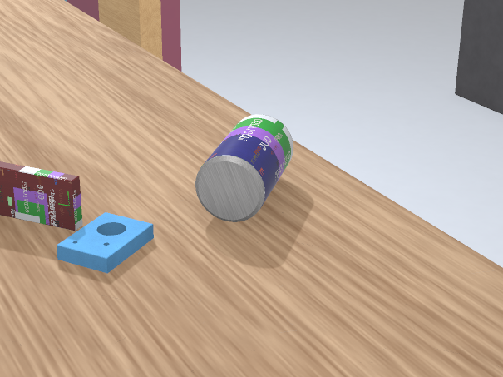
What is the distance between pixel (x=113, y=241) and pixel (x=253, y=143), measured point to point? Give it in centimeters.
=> about 16.6 centimeters
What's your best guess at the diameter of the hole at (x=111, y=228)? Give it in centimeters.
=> about 2.6 centimeters
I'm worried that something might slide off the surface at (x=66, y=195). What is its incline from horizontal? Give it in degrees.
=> about 90°
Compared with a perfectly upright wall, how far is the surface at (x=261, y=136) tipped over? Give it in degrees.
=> about 67°
